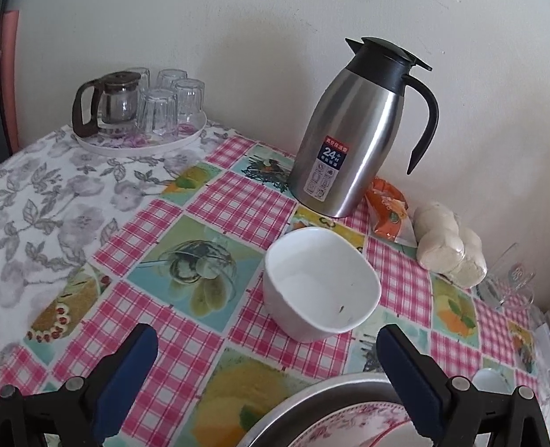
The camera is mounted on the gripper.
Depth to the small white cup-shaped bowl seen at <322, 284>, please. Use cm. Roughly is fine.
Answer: About 31 cm
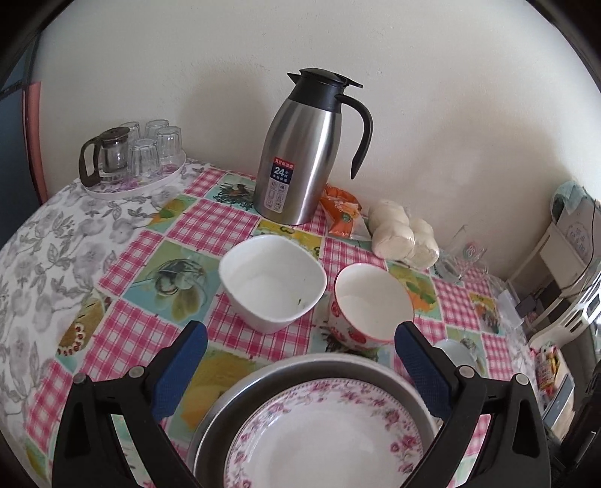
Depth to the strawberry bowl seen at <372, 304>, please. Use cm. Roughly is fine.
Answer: About 32 cm
